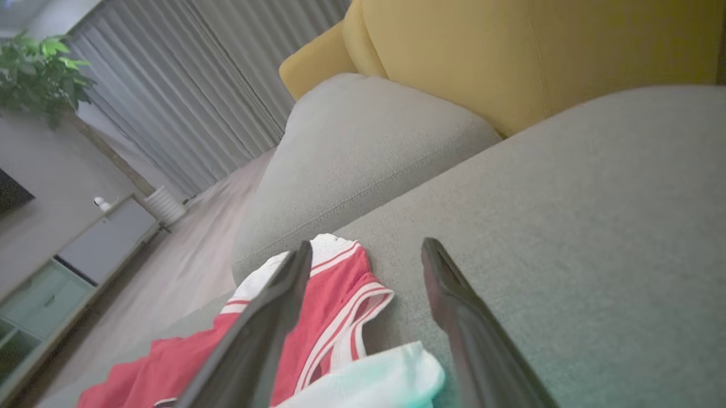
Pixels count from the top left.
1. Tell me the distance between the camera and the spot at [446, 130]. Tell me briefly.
Around 459 millimetres.
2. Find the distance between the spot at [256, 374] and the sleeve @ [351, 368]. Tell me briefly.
About 86 millimetres, straight-line.
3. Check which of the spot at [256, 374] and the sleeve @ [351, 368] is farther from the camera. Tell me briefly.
The farther one is the sleeve @ [351, 368].
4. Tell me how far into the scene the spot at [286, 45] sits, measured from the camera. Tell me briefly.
Close to 2979 millimetres.
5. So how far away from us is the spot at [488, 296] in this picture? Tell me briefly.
That's 159 millimetres.
